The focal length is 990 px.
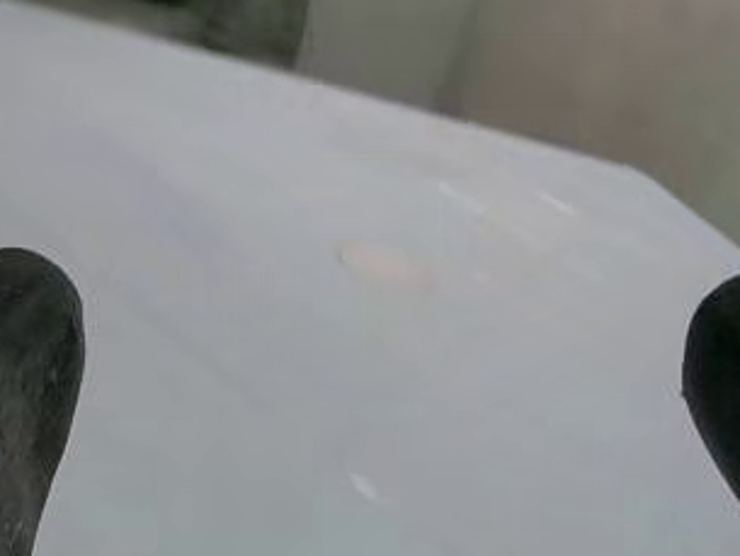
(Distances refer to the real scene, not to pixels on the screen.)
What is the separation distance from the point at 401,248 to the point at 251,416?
22.4 centimetres

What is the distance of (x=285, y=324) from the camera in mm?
399

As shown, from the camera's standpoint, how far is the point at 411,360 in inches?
16.12

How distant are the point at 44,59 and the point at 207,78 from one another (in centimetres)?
13.6

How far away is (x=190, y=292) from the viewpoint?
0.394m

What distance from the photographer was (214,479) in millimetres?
285

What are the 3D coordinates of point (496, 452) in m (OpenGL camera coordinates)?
(0.045, -0.062, -0.362)

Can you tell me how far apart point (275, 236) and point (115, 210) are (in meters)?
0.082

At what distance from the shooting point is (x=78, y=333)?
10.0 cm

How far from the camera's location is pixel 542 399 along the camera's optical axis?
1.376 feet

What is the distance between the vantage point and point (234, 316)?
387 mm

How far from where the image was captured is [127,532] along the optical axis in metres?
0.249

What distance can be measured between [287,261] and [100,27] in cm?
40.9

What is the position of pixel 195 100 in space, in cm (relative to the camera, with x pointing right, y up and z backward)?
(-12.3, 12.6, -68.8)

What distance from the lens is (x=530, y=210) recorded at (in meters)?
0.715

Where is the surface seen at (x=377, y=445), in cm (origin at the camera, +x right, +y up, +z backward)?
(0.3, -5.5, -33.6)
